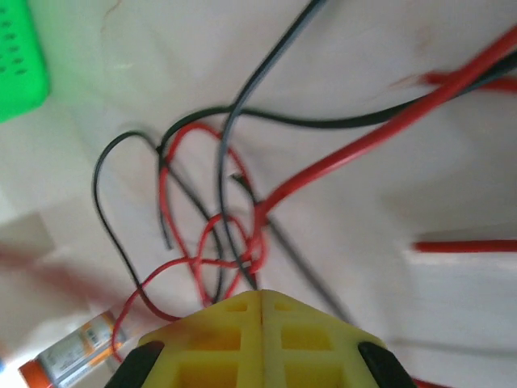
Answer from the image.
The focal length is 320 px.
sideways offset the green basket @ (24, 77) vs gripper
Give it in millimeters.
Left by 163 millimeters
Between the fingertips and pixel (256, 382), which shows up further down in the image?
Pixel (256, 382)
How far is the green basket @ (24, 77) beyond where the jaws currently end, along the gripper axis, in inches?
6.3 inches
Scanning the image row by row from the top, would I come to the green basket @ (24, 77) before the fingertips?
Yes
